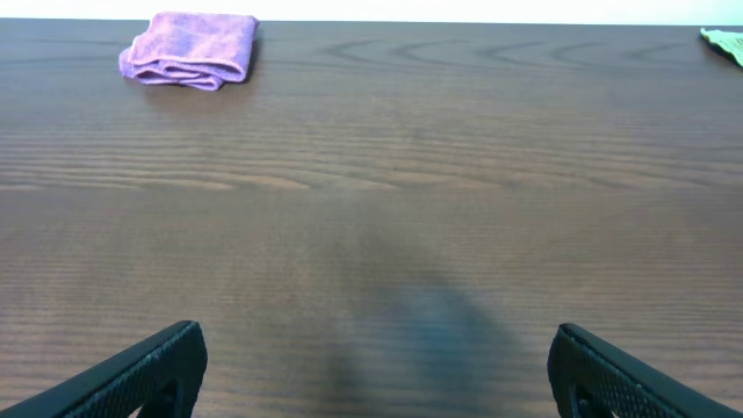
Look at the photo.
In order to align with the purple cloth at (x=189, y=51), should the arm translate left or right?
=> left
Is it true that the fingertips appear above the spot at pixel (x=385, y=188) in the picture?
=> no
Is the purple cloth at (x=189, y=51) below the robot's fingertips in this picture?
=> no
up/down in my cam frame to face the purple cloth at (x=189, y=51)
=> up
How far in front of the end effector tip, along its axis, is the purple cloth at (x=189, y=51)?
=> ~14.3 inches
